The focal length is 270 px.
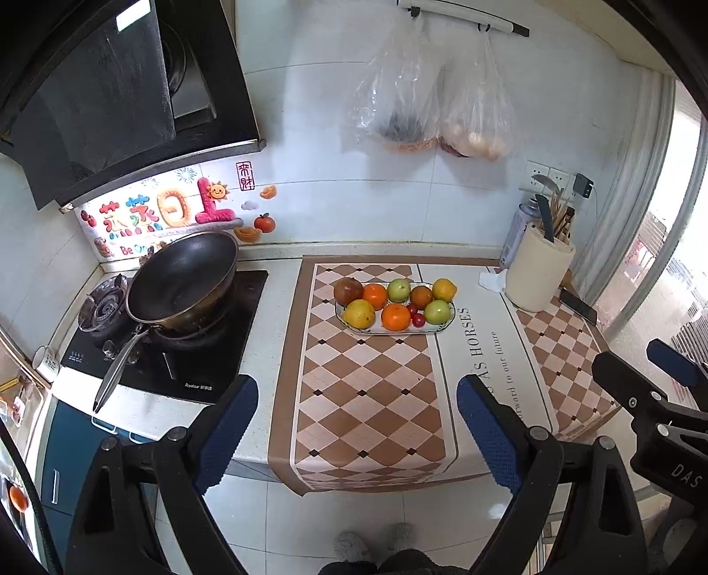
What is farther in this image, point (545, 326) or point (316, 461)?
point (545, 326)

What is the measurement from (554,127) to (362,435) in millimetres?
865

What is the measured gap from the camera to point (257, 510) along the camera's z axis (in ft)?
2.830

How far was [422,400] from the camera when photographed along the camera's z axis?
0.480 m

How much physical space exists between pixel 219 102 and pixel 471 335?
73.4 centimetres

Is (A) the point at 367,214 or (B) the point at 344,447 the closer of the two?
(B) the point at 344,447

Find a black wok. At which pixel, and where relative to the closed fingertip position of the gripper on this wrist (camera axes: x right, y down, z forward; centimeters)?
(184, 279), offset (-45.2, -9.1, 48.3)

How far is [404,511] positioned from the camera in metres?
0.881

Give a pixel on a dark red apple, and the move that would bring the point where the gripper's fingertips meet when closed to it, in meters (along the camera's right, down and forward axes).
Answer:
[348, 290], offset (-0.014, -0.057, 0.453)

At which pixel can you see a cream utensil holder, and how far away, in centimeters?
[538, 277], 56.3 centimeters

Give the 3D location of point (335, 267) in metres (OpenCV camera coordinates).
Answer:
(-0.057, -0.092, 0.748)

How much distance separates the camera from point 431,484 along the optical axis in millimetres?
573

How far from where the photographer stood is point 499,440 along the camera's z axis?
74 millimetres

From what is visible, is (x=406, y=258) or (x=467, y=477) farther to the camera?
(x=406, y=258)

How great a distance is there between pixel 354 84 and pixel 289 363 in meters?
0.607

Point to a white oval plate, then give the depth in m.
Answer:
[439,326], 0.583 m

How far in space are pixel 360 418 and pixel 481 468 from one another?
1.095ft

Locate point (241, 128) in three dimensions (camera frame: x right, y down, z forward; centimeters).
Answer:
(-22.8, -34.6, 42.9)

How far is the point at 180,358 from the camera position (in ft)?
1.713

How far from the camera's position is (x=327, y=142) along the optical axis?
0.552 metres

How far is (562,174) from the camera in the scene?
0.559m
